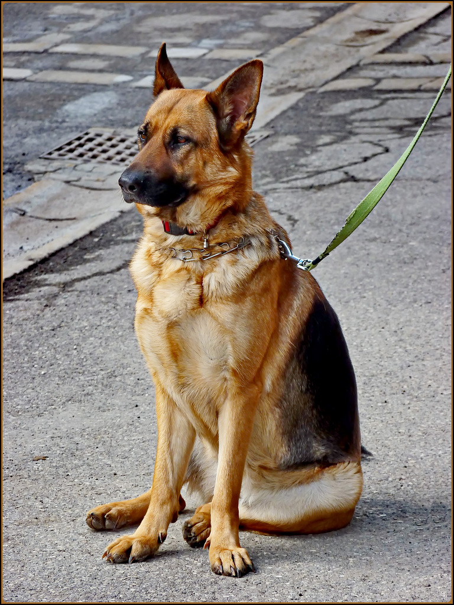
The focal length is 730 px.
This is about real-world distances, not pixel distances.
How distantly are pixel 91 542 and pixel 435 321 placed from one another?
9.64 ft

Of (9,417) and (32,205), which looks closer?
(9,417)

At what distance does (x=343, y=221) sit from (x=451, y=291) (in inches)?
52.8

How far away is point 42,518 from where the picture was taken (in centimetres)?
314

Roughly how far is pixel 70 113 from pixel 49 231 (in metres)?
2.71

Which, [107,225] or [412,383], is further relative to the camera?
[107,225]

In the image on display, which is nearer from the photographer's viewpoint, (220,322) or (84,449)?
(220,322)

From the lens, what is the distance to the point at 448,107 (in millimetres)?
8438

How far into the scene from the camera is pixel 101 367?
4.55 meters

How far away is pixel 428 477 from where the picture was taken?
3.48 meters

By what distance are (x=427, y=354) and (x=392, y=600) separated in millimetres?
2302

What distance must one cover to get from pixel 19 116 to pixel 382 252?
15.9ft

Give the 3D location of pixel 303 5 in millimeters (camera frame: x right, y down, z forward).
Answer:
(1312, -5092, 12430)

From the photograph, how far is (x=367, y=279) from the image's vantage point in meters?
5.48

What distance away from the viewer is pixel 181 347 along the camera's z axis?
2754mm

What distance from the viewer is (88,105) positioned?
868 centimetres

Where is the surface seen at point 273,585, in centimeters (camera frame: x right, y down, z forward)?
(17, 102, 261)

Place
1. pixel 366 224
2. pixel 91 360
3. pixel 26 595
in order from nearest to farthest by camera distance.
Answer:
pixel 26 595
pixel 91 360
pixel 366 224

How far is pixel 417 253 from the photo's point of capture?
19.0 feet

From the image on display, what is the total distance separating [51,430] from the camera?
3904 mm

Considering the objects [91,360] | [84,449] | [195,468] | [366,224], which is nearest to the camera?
[195,468]

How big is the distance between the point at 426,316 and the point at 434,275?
589mm

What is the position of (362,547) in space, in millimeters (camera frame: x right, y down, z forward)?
(544, 986, 2910)
